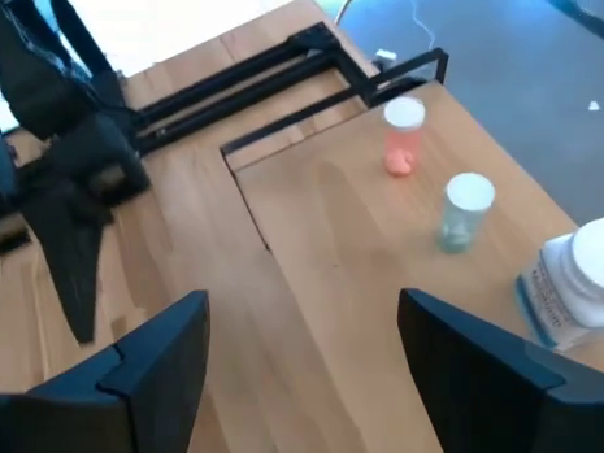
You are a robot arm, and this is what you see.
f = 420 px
[request] Could you estimate how far the white bottle at x=595, y=277 is from the fingertips of the gripper in mm? Say it as you would aloud.
[reply] one hundred fifty-seven millimetres
[request] Could you estimate how far the pink bottle at x=405, y=112 is from the fingertips of the gripper in mm? Say it as you would aloud.
[reply] two hundred fifteen millimetres
